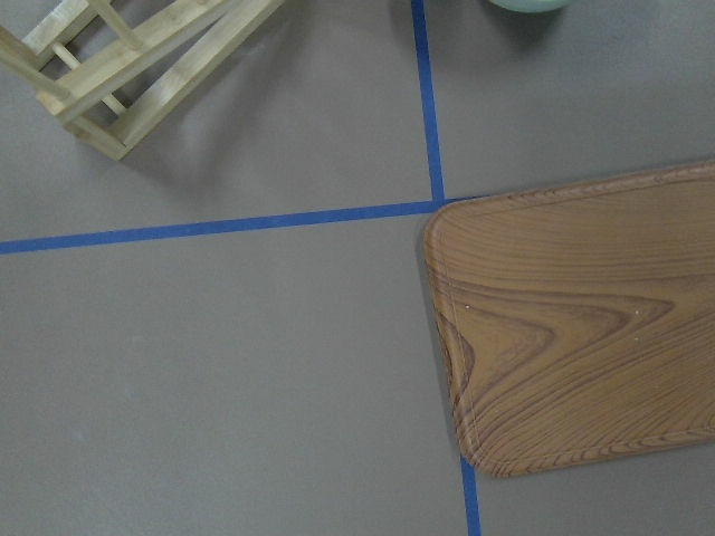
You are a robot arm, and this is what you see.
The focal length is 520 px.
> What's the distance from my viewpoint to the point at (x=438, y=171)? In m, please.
0.419
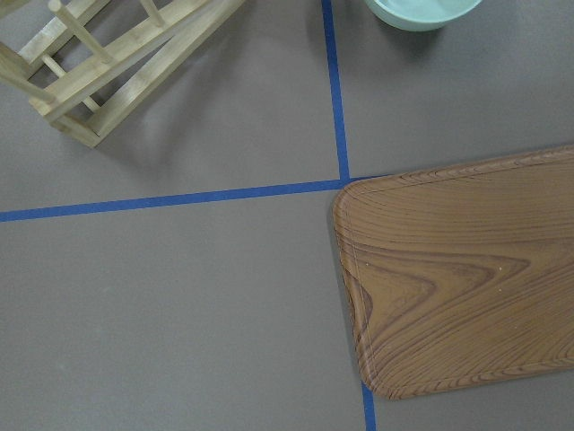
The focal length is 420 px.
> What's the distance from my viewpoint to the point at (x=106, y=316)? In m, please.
0.419
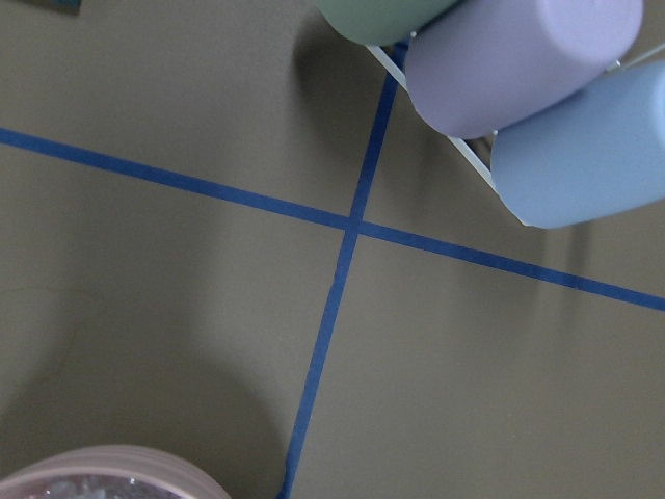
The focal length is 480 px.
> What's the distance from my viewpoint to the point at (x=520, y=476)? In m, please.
0.376
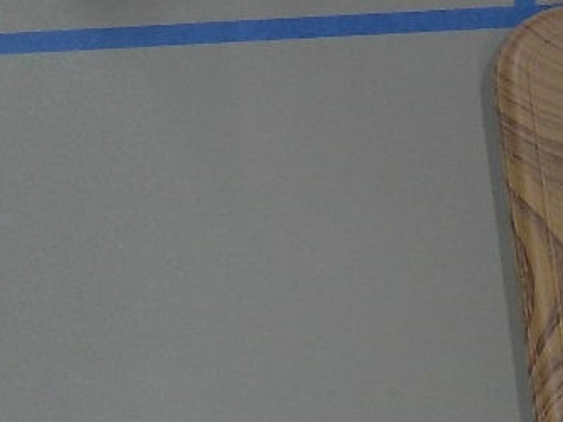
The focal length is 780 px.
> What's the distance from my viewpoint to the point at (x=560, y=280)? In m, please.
0.341
